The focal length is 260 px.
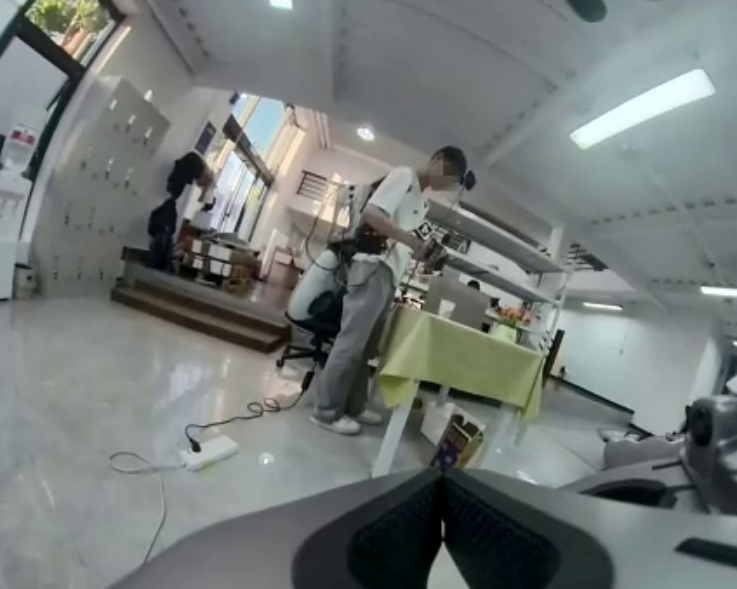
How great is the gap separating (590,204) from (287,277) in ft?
19.139

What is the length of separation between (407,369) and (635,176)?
10.139 feet

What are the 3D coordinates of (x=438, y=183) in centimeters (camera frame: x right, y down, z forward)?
(34.8, -59.9, 134.4)

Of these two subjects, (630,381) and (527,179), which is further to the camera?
(630,381)

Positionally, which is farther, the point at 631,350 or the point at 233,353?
the point at 631,350

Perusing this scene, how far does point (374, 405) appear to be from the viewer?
1.747 meters

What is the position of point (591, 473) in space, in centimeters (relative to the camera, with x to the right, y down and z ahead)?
(165.6, 133.9, 123.4)

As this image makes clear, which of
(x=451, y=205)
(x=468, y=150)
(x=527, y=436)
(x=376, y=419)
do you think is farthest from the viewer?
(x=468, y=150)

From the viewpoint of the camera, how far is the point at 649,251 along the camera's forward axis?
2.568 metres

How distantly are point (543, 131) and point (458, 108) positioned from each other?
886 mm

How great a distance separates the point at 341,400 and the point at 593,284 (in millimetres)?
5835

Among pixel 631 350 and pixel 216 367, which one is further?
pixel 631 350

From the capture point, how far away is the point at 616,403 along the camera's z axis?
12.224 ft

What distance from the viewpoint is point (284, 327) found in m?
2.638

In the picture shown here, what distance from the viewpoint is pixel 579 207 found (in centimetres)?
284.8

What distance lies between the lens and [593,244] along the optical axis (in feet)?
10.047

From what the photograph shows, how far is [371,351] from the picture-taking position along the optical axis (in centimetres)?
140.8

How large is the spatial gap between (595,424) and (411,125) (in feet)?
16.013

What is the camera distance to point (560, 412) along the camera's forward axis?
2923 mm

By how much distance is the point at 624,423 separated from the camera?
10.417 feet

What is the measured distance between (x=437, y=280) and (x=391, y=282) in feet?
1.091

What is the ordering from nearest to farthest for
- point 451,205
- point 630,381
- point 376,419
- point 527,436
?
point 376,419 < point 527,436 < point 451,205 < point 630,381

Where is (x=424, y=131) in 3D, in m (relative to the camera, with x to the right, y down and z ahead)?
(0.576, -1.957, 2.925)
